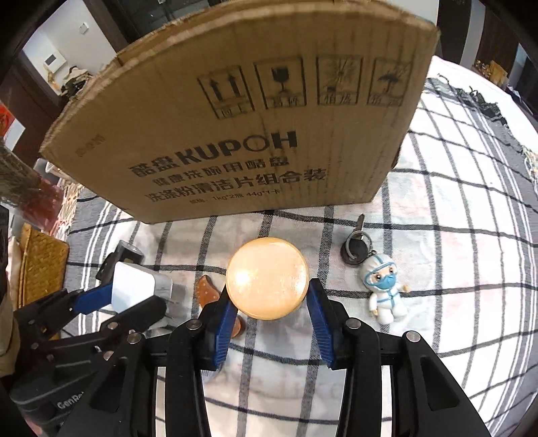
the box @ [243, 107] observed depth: 8 centimeters
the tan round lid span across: 4 centimeters
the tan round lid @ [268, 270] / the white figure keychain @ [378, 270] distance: 8 centimeters
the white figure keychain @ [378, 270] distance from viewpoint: 12 centimeters
